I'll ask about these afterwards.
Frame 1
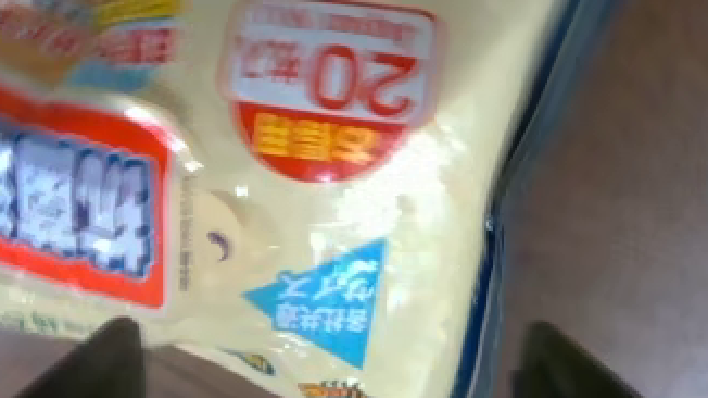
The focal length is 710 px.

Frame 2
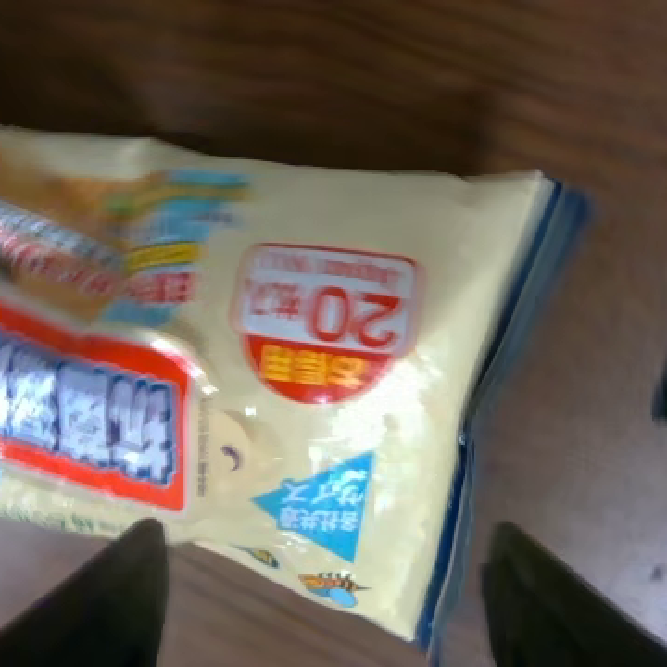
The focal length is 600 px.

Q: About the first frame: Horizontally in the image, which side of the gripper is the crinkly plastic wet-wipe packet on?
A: left
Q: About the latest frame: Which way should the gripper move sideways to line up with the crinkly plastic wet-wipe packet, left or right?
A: left
